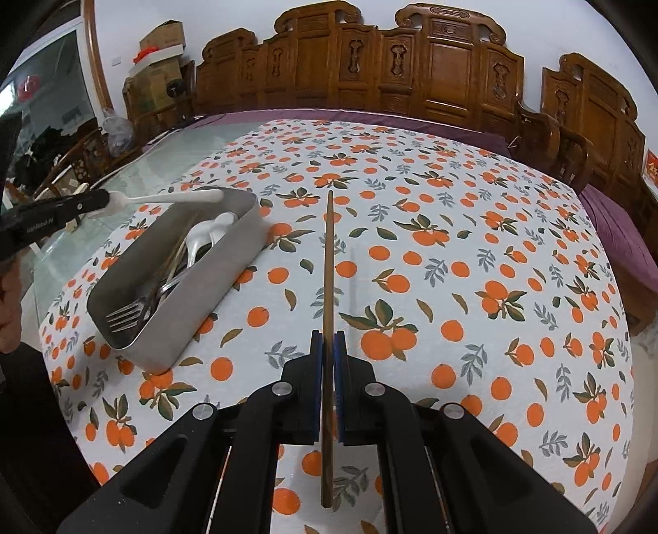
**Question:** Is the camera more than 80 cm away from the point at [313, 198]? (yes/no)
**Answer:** no

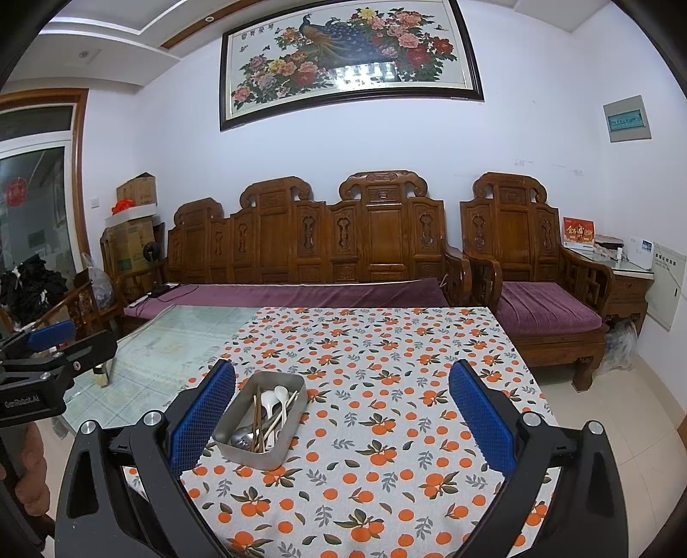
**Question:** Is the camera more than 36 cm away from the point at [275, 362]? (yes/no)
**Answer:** yes

